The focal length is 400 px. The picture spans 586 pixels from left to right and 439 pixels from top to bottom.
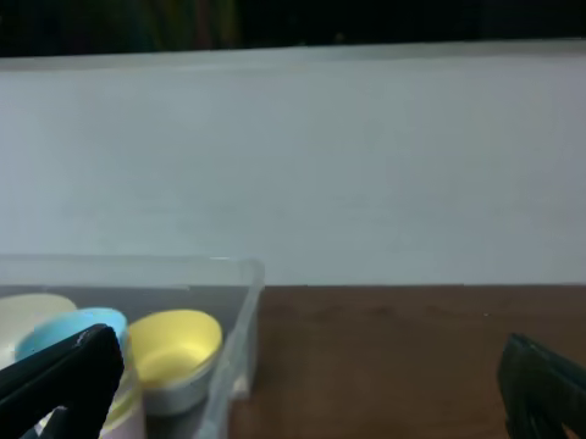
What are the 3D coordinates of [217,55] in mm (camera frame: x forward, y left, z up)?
(559, 105, 232)

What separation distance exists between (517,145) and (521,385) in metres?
0.57

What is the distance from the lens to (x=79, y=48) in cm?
59.7

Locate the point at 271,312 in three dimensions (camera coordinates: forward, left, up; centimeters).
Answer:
(60.3, 3.2, -14.2)

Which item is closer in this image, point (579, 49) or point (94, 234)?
point (579, 49)

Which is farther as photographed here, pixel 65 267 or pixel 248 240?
pixel 248 240

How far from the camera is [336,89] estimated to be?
1.801 feet

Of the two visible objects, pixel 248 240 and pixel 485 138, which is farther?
pixel 248 240

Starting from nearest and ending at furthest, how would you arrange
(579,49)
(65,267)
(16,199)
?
1. (65,267)
2. (579,49)
3. (16,199)

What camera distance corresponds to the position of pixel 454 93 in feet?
1.78

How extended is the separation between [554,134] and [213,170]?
50.3 cm

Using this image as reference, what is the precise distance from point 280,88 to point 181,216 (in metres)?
0.25

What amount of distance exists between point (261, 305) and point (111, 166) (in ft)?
1.03

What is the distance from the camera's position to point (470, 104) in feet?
1.80

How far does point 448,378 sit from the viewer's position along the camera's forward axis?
45.6 cm

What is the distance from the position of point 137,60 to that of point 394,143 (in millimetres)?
386

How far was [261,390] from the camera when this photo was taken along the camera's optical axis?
17.87 inches

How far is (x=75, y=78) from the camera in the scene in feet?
1.87

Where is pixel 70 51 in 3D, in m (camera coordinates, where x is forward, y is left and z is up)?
(0.600, 0.335, 0.253)

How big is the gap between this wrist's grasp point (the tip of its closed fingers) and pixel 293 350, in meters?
0.45

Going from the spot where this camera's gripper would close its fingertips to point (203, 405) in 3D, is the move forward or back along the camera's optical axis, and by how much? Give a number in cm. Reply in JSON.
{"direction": "forward", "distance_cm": 33.1}

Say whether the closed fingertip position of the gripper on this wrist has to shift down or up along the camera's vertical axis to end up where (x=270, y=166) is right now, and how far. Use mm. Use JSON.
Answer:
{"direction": "up", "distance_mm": 114}

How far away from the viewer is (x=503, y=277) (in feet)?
2.09

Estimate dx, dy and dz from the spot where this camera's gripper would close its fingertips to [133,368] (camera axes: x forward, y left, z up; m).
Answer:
(0.223, 0.129, -0.085)

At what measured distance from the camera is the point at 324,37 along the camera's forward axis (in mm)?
571

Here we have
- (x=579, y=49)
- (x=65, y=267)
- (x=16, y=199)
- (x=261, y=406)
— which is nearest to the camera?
(x=261, y=406)

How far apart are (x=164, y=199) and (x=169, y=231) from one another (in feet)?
0.18
